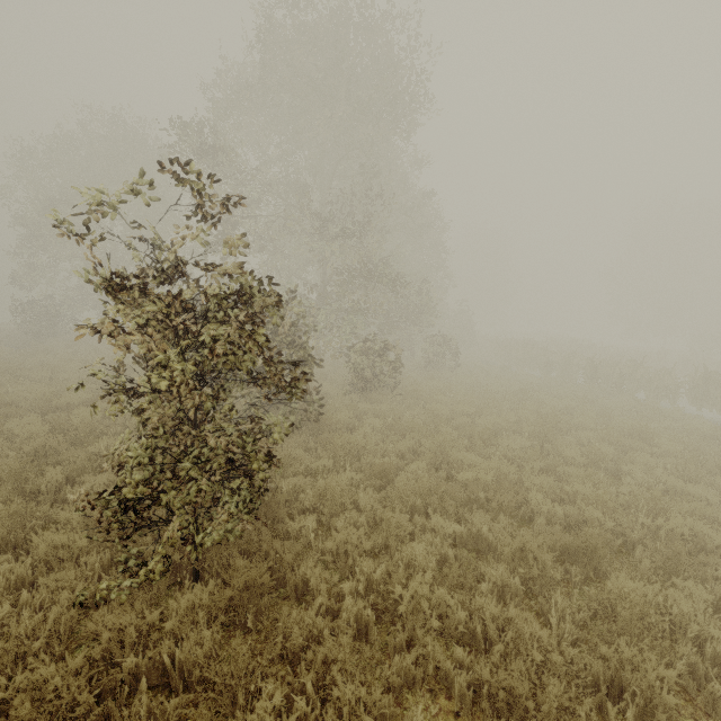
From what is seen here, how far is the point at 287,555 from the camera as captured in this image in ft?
13.8

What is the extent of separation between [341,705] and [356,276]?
1495 centimetres

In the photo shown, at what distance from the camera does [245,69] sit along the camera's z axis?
19.0 meters

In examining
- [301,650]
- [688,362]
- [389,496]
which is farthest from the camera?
[688,362]

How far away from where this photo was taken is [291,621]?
11.9ft

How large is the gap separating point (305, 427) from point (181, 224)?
23.7m

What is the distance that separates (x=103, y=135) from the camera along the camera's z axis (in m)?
21.4

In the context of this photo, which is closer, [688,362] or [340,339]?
[340,339]

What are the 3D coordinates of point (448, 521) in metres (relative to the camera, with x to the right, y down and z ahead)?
(1.40, 2.53, 5.69)

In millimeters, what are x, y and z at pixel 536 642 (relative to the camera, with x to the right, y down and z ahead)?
(1648, 2637, 3369)

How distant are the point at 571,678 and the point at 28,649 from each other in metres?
4.75

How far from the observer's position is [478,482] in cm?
651

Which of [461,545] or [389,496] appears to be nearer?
[461,545]

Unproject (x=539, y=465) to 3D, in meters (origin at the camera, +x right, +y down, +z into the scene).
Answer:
(3.73, 2.20, 7.53)

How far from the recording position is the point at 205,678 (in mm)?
3252

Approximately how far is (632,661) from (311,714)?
2851 millimetres

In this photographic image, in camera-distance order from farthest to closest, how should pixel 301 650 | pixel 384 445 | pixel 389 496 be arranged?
1. pixel 384 445
2. pixel 389 496
3. pixel 301 650

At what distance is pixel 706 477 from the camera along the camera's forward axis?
296 inches

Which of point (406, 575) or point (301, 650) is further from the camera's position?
point (406, 575)

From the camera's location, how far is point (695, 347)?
32.7 m
